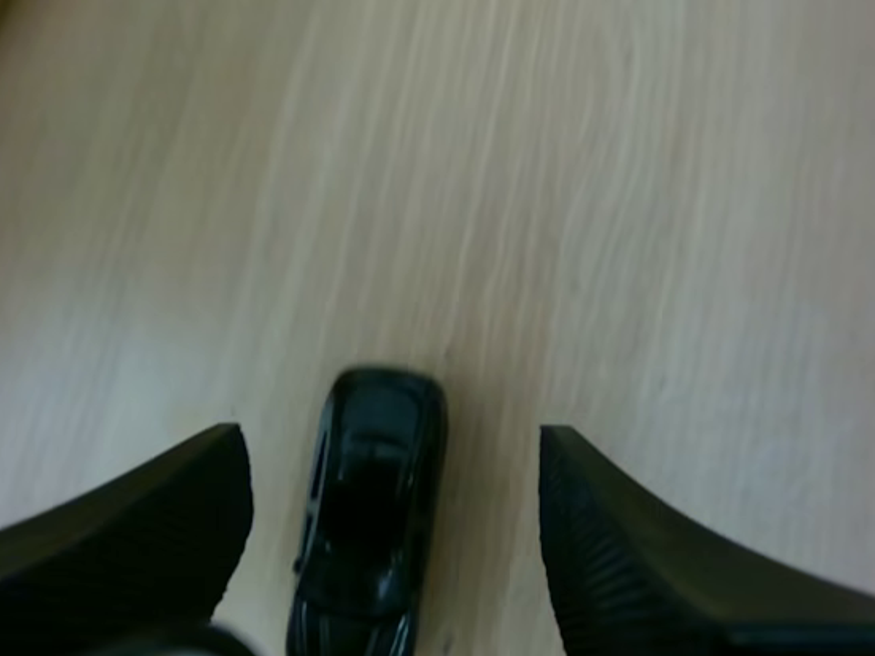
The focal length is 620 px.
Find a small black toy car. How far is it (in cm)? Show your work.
Position in the image: (383, 434)
Edges: (306, 507), (430, 527)
Span in pixels = sqrt((430 - 306)^2 + (527 - 507)^2) = 126 px
Real span ≈ 2.6 cm
Distance from the camera = focal length * real span / span in pixels = 620 * 2.6 / 126 = 12.8 cm
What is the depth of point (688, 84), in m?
0.16
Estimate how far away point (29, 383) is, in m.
0.15
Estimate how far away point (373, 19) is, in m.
0.17
